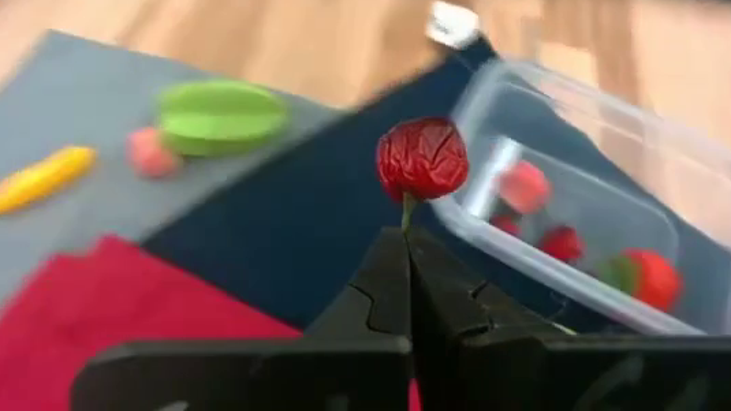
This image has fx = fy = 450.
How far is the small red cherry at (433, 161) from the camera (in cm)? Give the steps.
Actual size ≈ 2.3 cm
Opposite edges: (382, 186), (465, 147)
Size in pixels = √((465 - 382)² + (186 - 147)²) = 92 px
Depth = focal length × actual size / size in pixels = 450 × 2.3 / 92 = 11.2 cm
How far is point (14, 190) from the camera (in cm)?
25.4
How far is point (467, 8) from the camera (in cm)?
37.2
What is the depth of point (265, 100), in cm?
27.5
